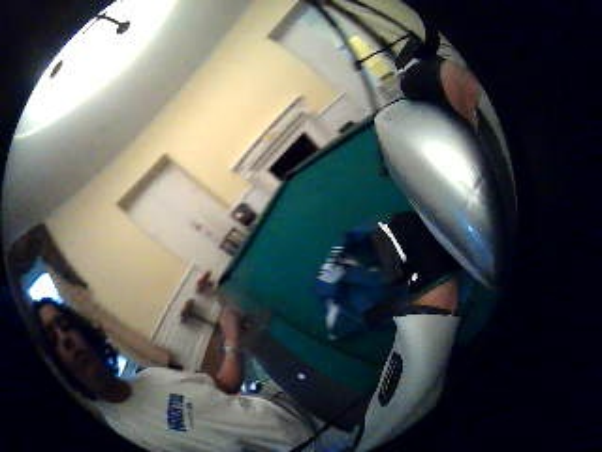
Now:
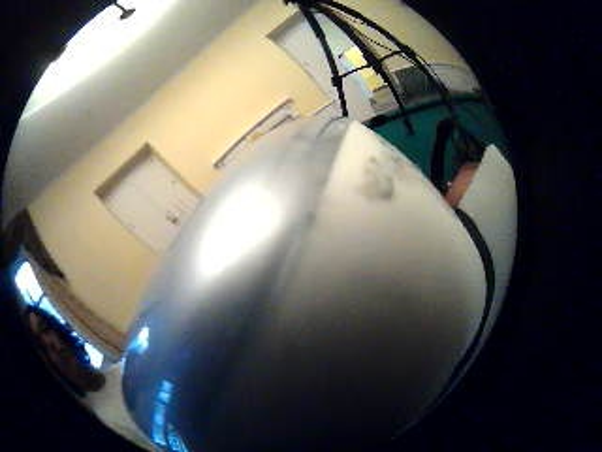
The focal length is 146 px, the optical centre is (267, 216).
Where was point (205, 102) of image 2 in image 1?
[218, 109]
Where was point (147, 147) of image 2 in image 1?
[165, 158]
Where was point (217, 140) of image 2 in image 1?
[234, 145]
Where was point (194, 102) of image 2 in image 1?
[207, 111]
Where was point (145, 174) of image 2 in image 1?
[167, 184]
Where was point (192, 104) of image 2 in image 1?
[206, 113]
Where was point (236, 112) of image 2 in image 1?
[249, 116]
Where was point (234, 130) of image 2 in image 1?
[250, 134]
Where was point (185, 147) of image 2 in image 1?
[203, 155]
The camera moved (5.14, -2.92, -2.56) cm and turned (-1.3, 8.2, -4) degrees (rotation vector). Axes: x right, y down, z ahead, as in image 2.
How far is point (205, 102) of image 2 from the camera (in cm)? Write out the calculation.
Match in image 1: (218, 109)
Lens distortion: too large to triangulate
Depth ≈ 205.2 cm
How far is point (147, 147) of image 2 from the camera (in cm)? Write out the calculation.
Match in image 1: (165, 158)
Lens distortion: too large to triangulate
Depth ≈ 203.6 cm
